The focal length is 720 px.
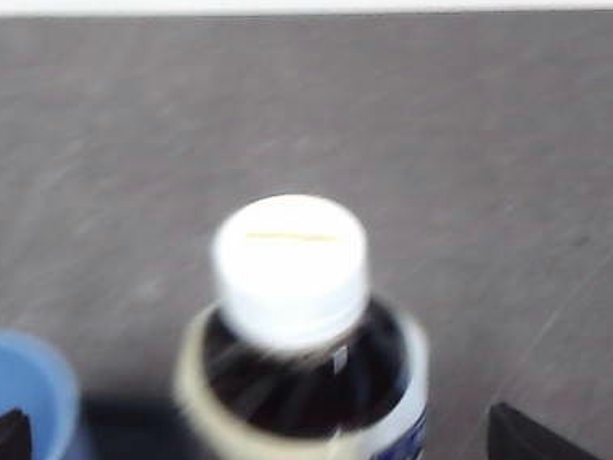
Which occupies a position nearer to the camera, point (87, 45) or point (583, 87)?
point (583, 87)

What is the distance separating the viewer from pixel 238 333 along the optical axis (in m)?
0.15

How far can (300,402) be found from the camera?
153 mm

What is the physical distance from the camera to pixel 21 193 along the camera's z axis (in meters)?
0.48

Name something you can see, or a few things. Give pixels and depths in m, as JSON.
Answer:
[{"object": "dark tea bottle", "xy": [301, 420], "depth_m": 0.153}]

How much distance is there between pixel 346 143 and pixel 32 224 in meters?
0.22

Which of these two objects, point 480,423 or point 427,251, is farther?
point 427,251

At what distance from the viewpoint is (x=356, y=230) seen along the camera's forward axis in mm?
142

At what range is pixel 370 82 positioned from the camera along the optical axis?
56.4 centimetres

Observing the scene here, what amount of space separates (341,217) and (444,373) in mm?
247

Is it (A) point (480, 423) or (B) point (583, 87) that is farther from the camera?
(B) point (583, 87)

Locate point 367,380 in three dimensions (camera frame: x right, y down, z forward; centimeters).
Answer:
(1.3, 3.2, 15.5)

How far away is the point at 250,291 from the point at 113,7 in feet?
1.90

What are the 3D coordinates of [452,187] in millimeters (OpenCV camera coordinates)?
(93, -27, 471)

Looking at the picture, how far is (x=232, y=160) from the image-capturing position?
0.50 m

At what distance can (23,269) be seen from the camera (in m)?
0.43

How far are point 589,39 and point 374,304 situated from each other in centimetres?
50.6

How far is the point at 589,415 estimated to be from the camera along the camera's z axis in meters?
0.35
